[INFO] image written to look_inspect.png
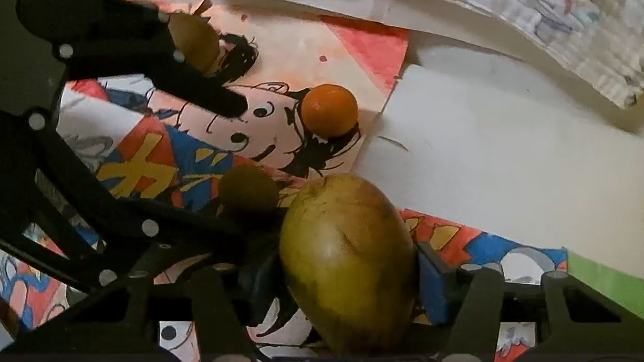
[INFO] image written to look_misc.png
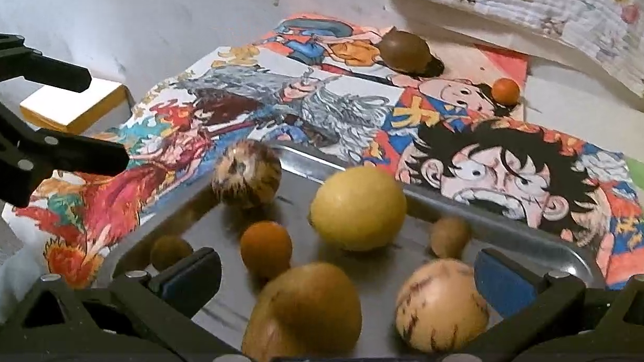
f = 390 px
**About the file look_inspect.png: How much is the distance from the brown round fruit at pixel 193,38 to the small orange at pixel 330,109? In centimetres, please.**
11.9cm

